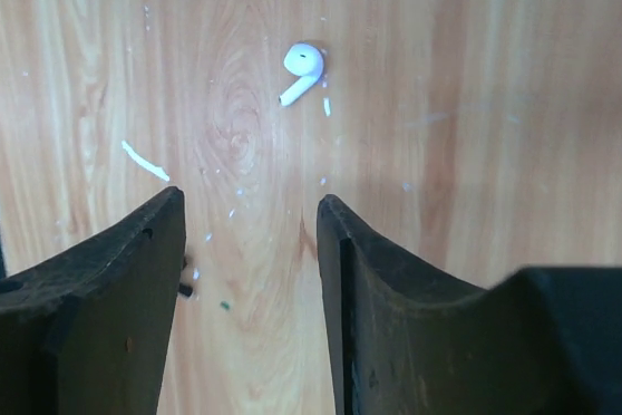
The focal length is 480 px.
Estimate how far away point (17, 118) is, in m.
0.282
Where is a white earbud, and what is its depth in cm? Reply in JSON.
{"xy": [303, 57], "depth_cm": 22.6}
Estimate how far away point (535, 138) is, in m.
0.213
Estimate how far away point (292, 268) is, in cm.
26.2
